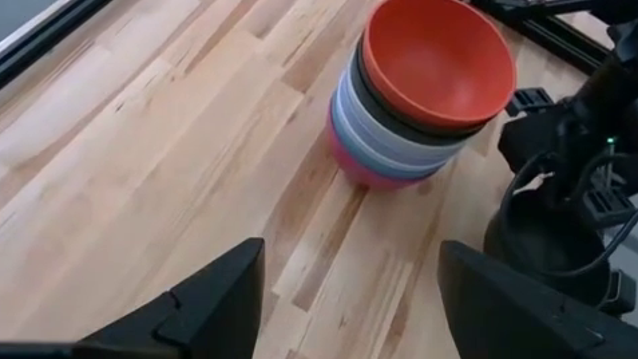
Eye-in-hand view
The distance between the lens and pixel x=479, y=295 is 8.4 cm.
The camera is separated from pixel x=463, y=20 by 43.7 cm.
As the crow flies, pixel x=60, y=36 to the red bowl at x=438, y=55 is 43.6 cm.
